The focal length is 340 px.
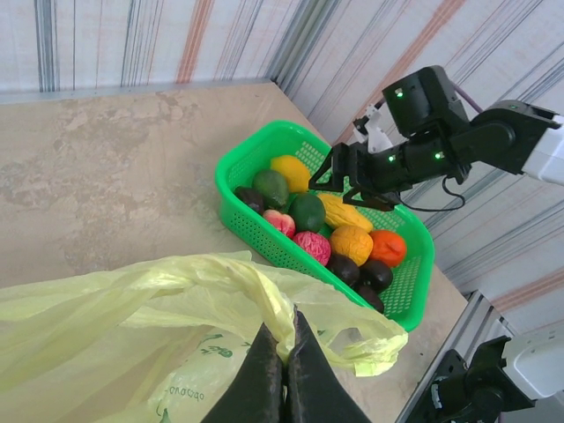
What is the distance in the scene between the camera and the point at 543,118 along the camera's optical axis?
33.3cm

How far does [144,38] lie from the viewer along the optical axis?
62.1 centimetres

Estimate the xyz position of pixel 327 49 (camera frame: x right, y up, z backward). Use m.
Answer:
(0.121, 0.395, -0.846)

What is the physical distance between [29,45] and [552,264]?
0.989 m

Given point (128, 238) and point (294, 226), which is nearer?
point (128, 238)

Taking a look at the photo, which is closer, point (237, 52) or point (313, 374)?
point (313, 374)

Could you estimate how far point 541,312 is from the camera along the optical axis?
2.300ft

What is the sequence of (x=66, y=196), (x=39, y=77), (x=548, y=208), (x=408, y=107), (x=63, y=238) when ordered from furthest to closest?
(x=548, y=208) → (x=39, y=77) → (x=66, y=196) → (x=63, y=238) → (x=408, y=107)

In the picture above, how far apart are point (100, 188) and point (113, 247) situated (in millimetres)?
100

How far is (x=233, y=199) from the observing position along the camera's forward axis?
472mm

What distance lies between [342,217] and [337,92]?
0.386 meters

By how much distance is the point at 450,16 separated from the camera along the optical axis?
65.6 cm

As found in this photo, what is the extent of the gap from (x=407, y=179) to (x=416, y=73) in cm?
12.5

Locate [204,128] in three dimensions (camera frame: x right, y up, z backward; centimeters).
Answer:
(-14.7, 16.0, -67.7)

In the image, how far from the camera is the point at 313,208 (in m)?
0.586

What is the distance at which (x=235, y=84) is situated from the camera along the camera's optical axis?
84.9 centimetres

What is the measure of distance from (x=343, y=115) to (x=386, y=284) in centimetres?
47.1

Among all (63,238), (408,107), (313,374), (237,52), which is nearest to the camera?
(313,374)

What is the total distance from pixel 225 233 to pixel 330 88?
520 mm

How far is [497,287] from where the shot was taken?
74.4 cm

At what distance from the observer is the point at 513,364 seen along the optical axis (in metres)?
0.435

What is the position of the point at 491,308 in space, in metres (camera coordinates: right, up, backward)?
(0.472, -0.221, -0.754)
